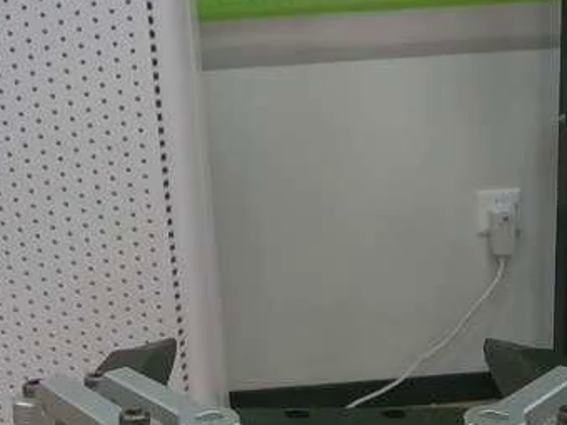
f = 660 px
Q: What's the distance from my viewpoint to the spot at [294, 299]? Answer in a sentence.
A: From the lens, the spot at [294, 299] is about 129 cm away.
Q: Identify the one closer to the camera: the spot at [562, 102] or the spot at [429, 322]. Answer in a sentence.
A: Of the spot at [562, 102] and the spot at [429, 322], nearest the camera position is the spot at [562, 102].
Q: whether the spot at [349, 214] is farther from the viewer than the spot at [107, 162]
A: yes
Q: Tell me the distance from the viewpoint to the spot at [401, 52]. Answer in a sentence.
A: The spot at [401, 52] has a depth from the camera of 119 cm.
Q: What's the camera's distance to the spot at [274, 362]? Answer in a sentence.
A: The spot at [274, 362] is at a depth of 132 cm.
